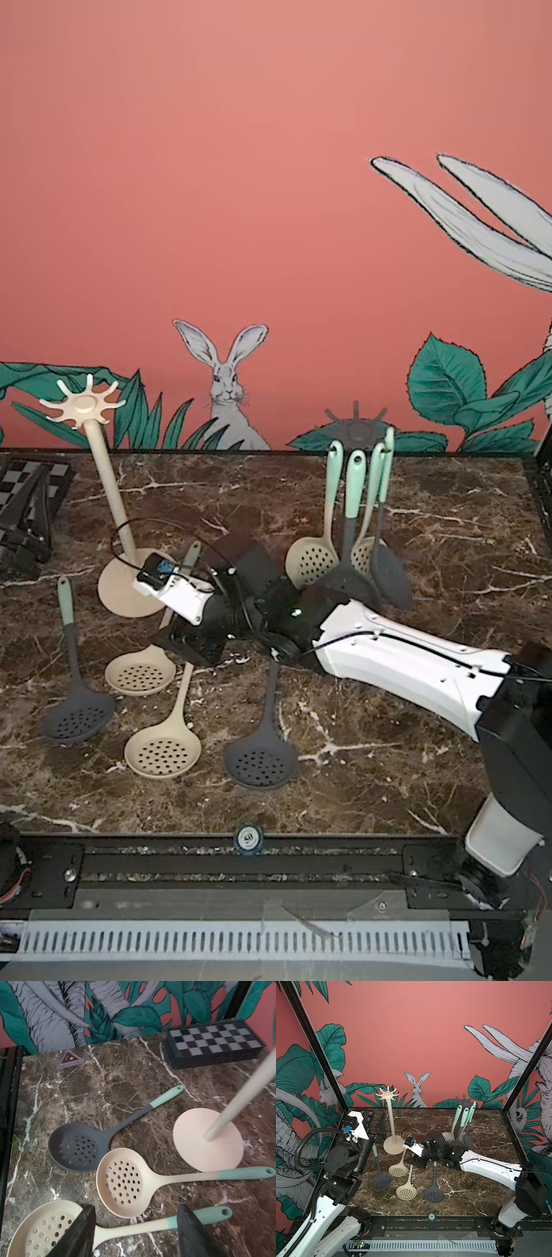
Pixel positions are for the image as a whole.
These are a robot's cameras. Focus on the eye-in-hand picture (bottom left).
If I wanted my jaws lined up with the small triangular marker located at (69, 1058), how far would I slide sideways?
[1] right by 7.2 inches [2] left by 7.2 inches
[2] left by 7.2 inches
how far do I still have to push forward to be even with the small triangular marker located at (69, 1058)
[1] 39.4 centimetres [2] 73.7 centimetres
[1] 39.4 centimetres
